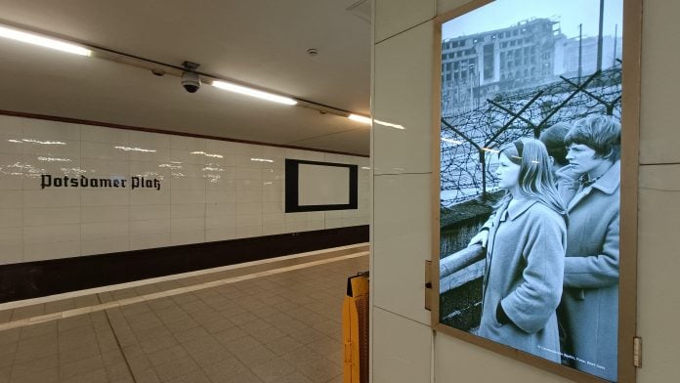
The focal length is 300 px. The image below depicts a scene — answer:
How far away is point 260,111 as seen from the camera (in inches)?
208

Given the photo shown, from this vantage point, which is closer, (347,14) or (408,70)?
(408,70)

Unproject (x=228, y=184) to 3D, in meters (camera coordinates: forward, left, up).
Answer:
(7.77, 2.88, 0.19)

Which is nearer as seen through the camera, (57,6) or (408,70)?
(408,70)

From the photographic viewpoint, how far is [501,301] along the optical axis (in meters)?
1.27

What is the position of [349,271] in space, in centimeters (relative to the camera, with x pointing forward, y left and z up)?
(686, -21, -181)

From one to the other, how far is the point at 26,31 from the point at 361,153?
9.13 metres

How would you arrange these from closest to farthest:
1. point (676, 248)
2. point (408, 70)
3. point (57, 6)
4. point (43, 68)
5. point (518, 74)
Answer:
point (676, 248)
point (518, 74)
point (408, 70)
point (57, 6)
point (43, 68)

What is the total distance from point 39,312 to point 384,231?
5.71 meters

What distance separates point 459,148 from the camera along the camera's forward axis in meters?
1.41

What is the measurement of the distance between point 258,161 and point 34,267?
4.86 meters

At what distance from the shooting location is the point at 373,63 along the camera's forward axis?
182cm

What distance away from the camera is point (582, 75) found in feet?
3.43

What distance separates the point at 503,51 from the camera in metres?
1.27

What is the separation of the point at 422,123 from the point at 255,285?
512cm

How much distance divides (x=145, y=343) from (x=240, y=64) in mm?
3425

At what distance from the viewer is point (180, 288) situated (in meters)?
5.54

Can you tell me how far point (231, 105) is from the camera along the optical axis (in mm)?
4895

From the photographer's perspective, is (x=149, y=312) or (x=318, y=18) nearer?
(x=318, y=18)

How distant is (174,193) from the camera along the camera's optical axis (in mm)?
6883

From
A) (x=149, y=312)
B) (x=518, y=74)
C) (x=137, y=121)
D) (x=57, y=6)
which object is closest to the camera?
(x=518, y=74)

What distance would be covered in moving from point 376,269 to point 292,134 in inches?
234

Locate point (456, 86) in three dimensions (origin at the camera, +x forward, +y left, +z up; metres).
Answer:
(1.42, -0.55, 0.49)
